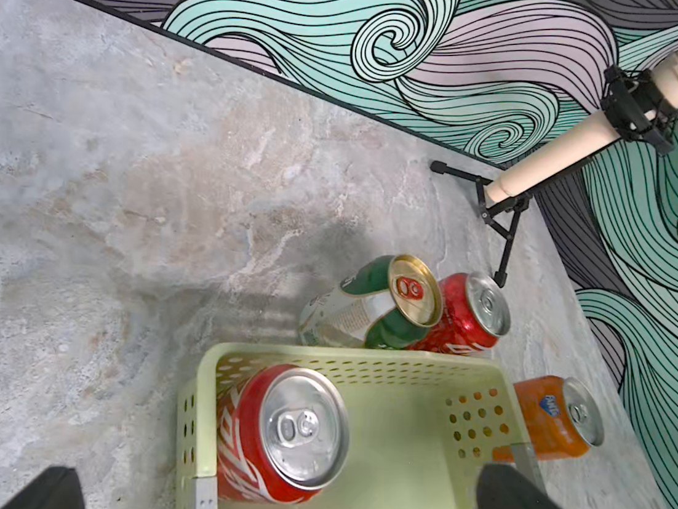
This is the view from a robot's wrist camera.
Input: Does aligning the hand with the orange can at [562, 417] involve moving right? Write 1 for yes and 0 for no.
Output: 1
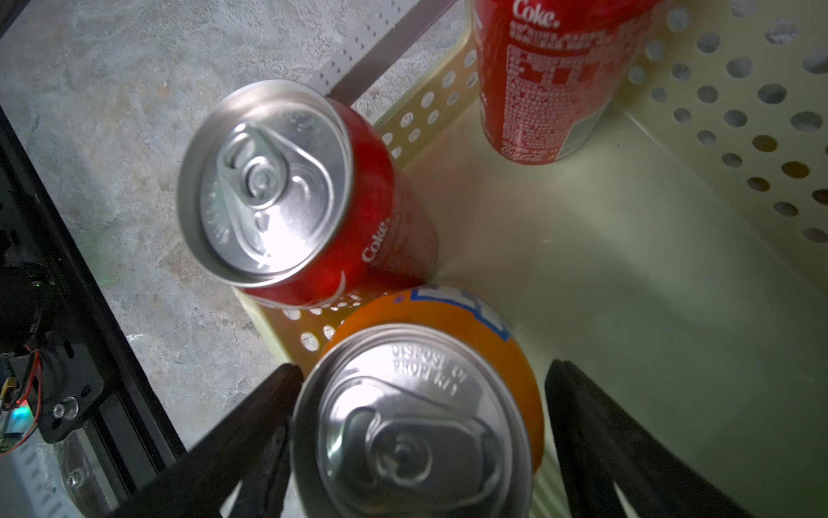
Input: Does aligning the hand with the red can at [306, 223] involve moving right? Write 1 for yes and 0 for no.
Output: 0
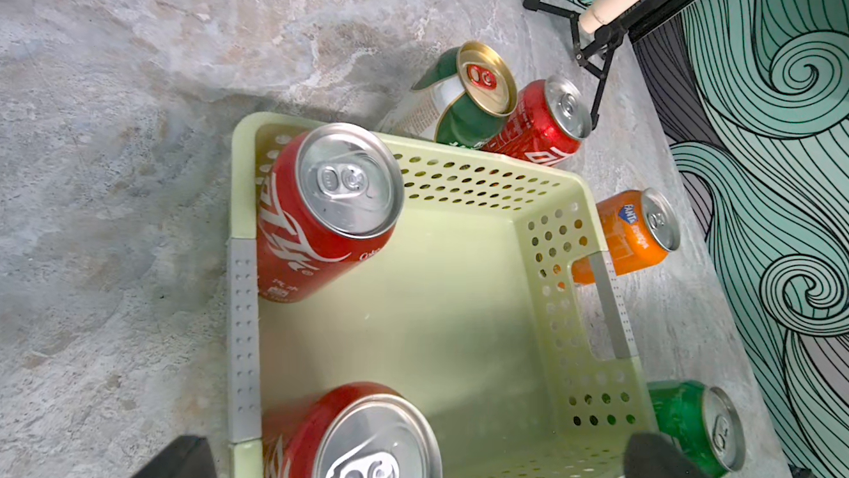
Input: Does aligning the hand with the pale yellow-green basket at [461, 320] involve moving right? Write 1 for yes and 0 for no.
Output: 1
